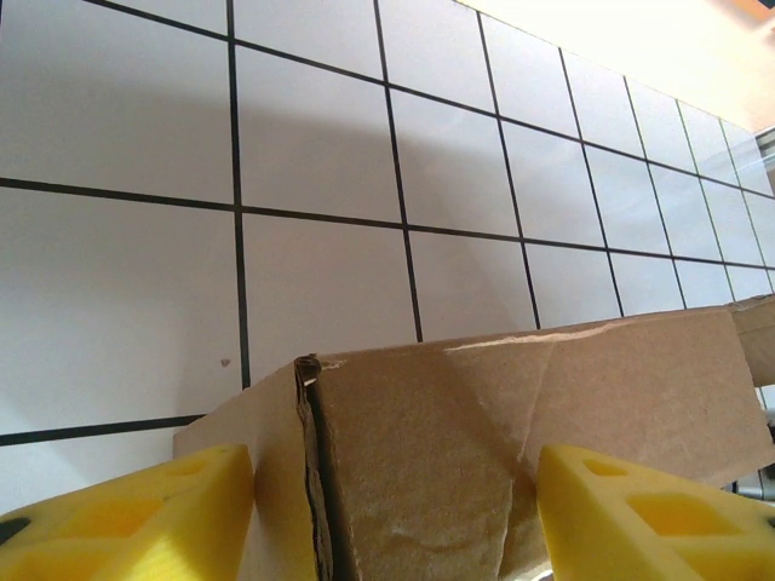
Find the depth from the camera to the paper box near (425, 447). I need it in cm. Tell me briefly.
Maybe 8.1 cm.

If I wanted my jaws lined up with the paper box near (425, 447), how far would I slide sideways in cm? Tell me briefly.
Something like 0.5 cm to the right.

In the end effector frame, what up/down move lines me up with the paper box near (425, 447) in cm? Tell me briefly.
About 1.3 cm up.

